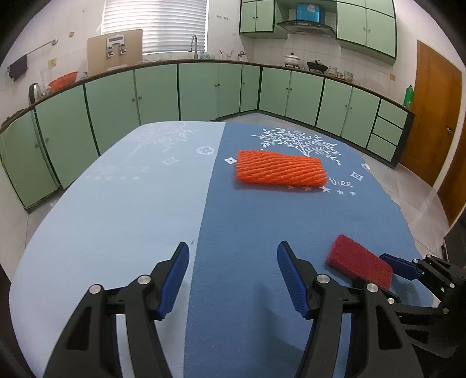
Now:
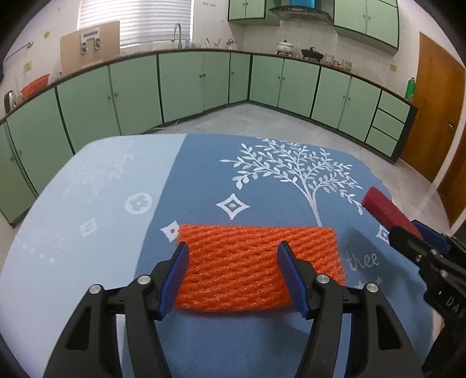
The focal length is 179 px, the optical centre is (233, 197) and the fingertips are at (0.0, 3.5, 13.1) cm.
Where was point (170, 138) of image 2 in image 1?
[214, 124]
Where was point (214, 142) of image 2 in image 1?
[245, 127]
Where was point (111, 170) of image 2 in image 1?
[177, 137]
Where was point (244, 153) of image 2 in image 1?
[265, 133]
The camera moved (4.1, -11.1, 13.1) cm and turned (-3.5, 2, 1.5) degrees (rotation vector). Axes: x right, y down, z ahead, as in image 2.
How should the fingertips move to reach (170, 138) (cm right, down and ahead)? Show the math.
In image 1: (214, 124)
Lens distortion: too large to triangulate
Depth ≈ 28.3 cm
Right of the camera ≈ -10.9 cm
Down from the camera ≈ -10.2 cm
From the fingertips = (right, down, depth) − fingertips = (-10.9, -10.2, 28.3) − (0.0, 3.5, 13.1) = (-10.9, -13.7, 15.2) cm
Would the fingertips close on that exact spot? no
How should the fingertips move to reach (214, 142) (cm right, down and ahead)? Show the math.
In image 1: (245, 127)
Lens distortion: too large to triangulate
Depth ≈ 27.7 cm
Right of the camera ≈ -3.0 cm
Down from the camera ≈ -9.0 cm
From the fingertips = (right, down, depth) − fingertips = (-3.0, -9.0, 27.7) − (0.0, 3.5, 13.1) = (-3.0, -12.5, 14.6) cm
Would the fingertips close on that exact spot? no
